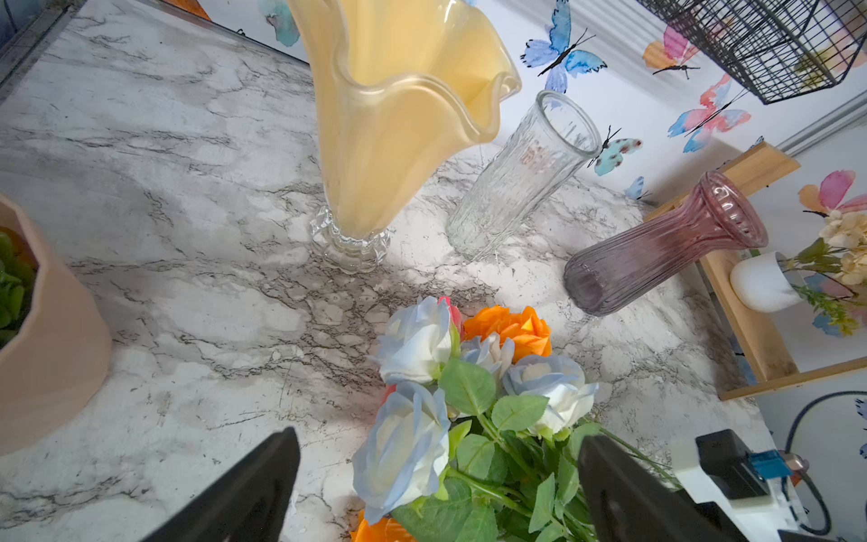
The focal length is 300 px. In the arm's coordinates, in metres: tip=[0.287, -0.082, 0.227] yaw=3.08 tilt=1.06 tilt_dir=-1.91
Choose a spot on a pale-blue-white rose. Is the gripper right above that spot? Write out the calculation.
Pale-blue-white rose: at (402, 458)
Spot straight below the gripper: (332, 459)
Error right in the picture ~ 0.021 m
Error up in the picture ~ -0.001 m
Picture right, in the arm's axes = (cos(yaw), sin(yaw)) = (cos(3.08), sin(3.08)) = (-0.998, 0.062)
Picture up, in the arm's axes = (-sin(yaw), cos(yaw)) = (-0.062, -0.998)
Move = error right * picture right + error up * picture up = 0.021 * (-0.998, 0.062) + (-0.001) * (-0.062, -0.998) = (-0.021, 0.002) m
Goal = tip + move = (0.287, -0.082) + (-0.021, 0.002) = (0.266, -0.080) m
Length of the move = sqrt((-0.021)**2 + 0.002**2) = 0.021 m
Lined up (within 0.02 m)? 0.021 >= 0.02, so no
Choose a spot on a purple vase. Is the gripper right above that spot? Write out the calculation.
Purple vase: at (615, 269)
Spot straight below the gripper: (332, 459)
Error right in the picture ~ 0.321 m
Error up in the picture ~ 0.206 m
Picture right, in the arm's axes = (cos(yaw), sin(yaw)) = (cos(3.08), sin(3.08)) = (-0.998, 0.062)
Picture up, in the arm's axes = (-sin(yaw), cos(yaw)) = (-0.062, -0.998)
Move = error right * picture right + error up * picture up = 0.321 * (-0.998, 0.062) + 0.206 * (-0.062, -0.998) = (-0.333, -0.186) m
Goal = tip + move = (0.287, -0.082) + (-0.333, -0.186) = (-0.046, -0.268) m
Length of the move = sqrt((-0.333)**2 + (-0.186)**2) = 0.381 m
Lined up (within 0.02 m)? 0.381 >= 0.02, so no
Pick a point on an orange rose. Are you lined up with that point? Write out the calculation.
Orange rose: at (522, 328)
Spot straight below the gripper: (332, 459)
Error right in the picture ~ 0.148 m
Error up in the picture ~ 0.102 m
Picture right, in the arm's axes = (cos(yaw), sin(yaw)) = (cos(3.08), sin(3.08)) = (-0.998, 0.062)
Picture up, in the arm's axes = (-sin(yaw), cos(yaw)) = (-0.062, -0.998)
Move = error right * picture right + error up * picture up = 0.148 * (-0.998, 0.062) + 0.102 * (-0.062, -0.998) = (-0.154, -0.093) m
Goal = tip + move = (0.287, -0.082) + (-0.154, -0.093) = (0.133, -0.175) m
Length of the move = sqrt((-0.154)**2 + (-0.093)**2) = 0.180 m
Lined up (within 0.02 m)? 0.180 >= 0.02, so no
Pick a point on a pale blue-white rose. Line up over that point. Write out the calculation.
Pale blue-white rose: at (552, 377)
Spot straight below the gripper: (332, 459)
Error right in the picture ~ 0.123 m
Error up in the picture ~ 0.046 m
Picture right, in the arm's axes = (cos(yaw), sin(yaw)) = (cos(3.08), sin(3.08)) = (-0.998, 0.062)
Picture up, in the arm's axes = (-sin(yaw), cos(yaw)) = (-0.062, -0.998)
Move = error right * picture right + error up * picture up = 0.123 * (-0.998, 0.062) + 0.046 * (-0.062, -0.998) = (-0.126, -0.038) m
Goal = tip + move = (0.287, -0.082) + (-0.126, -0.038) = (0.161, -0.120) m
Length of the move = sqrt((-0.126)**2 + (-0.038)**2) = 0.132 m
Lined up already (within 0.02 m)? 0.132 >= 0.02, so no
